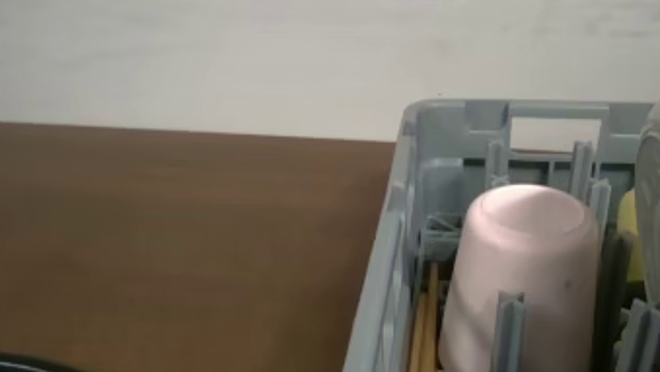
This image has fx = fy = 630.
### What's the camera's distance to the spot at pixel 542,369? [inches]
10.8 in.

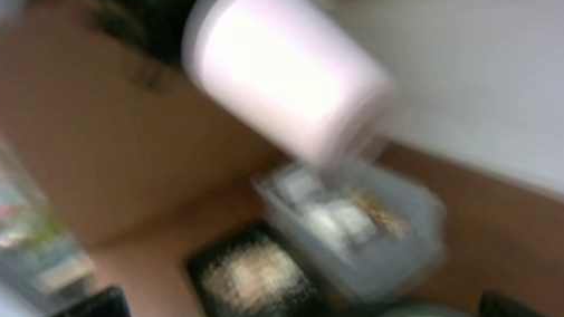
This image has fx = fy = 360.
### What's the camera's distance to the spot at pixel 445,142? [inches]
32.7 in.

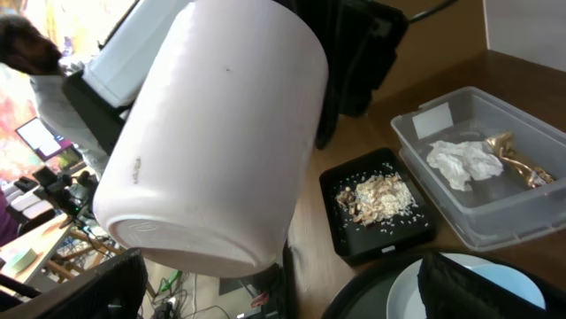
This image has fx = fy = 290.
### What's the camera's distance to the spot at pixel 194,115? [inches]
3.3 in.

